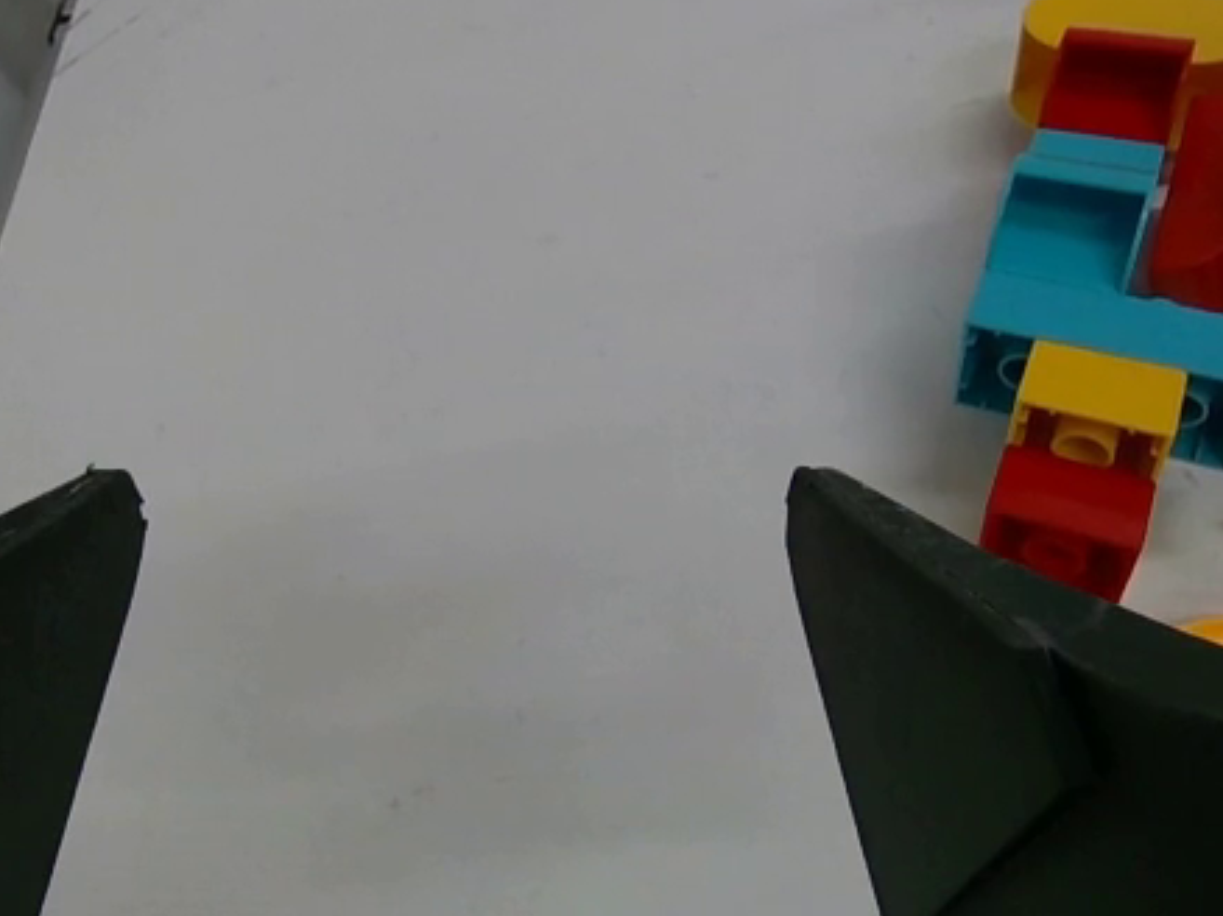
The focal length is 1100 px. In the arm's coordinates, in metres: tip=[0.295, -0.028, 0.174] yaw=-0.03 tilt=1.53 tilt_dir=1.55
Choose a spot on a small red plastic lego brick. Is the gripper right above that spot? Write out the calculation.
Small red plastic lego brick: at (1068, 518)
Going straight down, the gripper lands at: (648, 809)
Offset right in the picture ≈ 0.105 m
Offset up in the picture ≈ 0.039 m
Picture right, in the arm's axes = (cos(yaw), sin(yaw)) = (cos(-0.03), sin(-0.03)) = (1.000, -0.030)
Picture up, in the arm's axes = (-sin(yaw), cos(yaw)) = (0.030, 1.000)
Move = offset right * picture right + offset up * picture up = 0.105 * (1.000, -0.030) + 0.039 * (0.030, 1.000) = (0.106, 0.036) m
Target = tip + move = (0.295, -0.028) + (0.106, 0.036) = (0.401, 0.008) m
Distance to move = sqrt(0.106^2 + 0.036^2) = 0.112 m
Lined up (within 0.02 m)? 0.112 >= 0.02, so no
